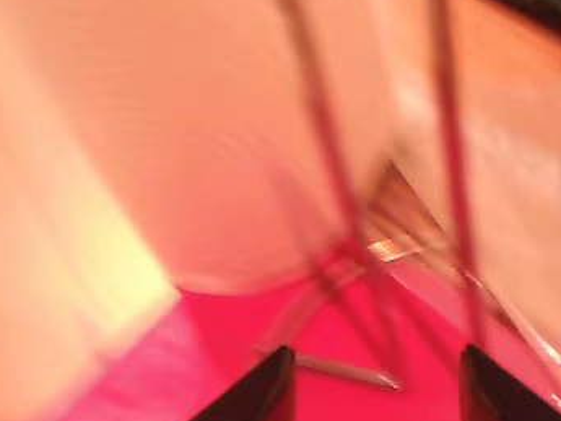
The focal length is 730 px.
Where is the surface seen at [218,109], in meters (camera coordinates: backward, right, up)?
(-0.223, -0.018, 0.030)

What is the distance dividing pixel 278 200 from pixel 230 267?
0.038 metres

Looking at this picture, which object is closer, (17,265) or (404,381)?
(404,381)

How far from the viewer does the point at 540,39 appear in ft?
1.120

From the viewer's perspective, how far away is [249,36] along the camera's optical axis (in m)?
0.210

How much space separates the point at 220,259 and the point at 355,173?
0.061 metres

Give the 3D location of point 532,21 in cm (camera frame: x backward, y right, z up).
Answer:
(-35.2, 12.4, 9.3)

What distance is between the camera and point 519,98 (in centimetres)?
31.9

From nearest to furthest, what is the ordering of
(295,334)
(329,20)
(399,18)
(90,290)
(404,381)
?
(329,20) < (404,381) < (295,334) < (90,290) < (399,18)

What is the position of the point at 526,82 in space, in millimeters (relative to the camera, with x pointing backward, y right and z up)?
(-325, 111, 59)

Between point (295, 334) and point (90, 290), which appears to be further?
point (90, 290)

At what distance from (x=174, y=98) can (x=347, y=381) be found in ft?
0.360

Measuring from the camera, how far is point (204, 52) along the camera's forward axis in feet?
0.683

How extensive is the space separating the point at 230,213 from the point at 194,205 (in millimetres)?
13

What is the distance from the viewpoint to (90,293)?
1.013 ft

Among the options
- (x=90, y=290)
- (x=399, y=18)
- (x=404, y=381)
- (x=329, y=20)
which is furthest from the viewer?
(x=399, y=18)

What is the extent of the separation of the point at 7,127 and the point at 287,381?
327mm

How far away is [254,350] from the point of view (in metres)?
0.268

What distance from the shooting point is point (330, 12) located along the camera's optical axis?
0.726ft

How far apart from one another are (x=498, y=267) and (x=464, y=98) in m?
0.097

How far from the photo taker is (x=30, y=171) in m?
0.373

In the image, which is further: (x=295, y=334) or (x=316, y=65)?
(x=295, y=334)

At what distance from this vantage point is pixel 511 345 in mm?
242
